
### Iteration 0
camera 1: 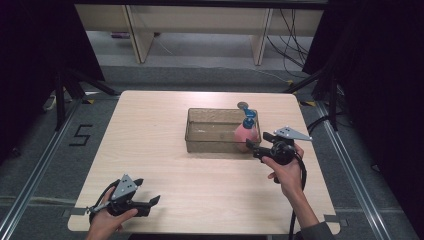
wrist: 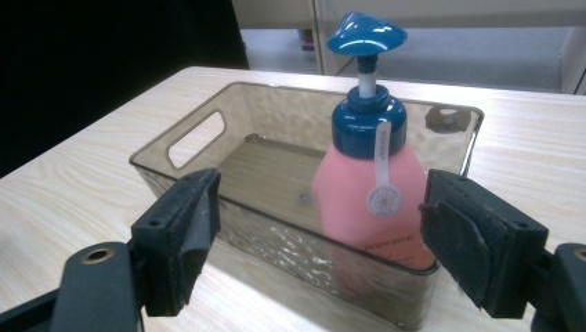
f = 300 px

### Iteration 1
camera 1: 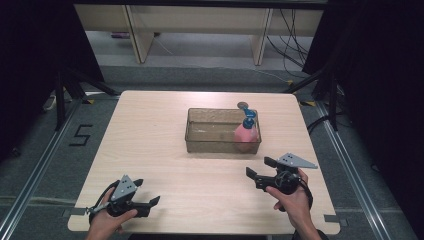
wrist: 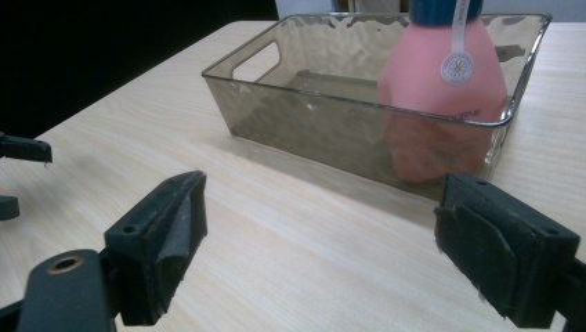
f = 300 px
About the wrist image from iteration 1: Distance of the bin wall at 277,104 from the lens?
Looks like 252 mm.
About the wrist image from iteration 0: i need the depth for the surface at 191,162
Maybe 329 mm.

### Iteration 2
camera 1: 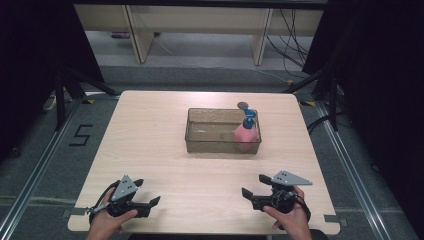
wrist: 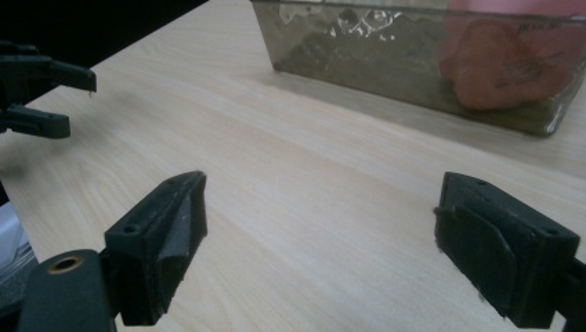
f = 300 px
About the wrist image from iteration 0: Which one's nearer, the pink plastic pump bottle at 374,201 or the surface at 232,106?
Going with the pink plastic pump bottle at 374,201.
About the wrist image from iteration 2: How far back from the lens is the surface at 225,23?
Somewhere near 475 mm.
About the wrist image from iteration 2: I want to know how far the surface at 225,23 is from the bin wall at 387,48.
roughly 342 mm
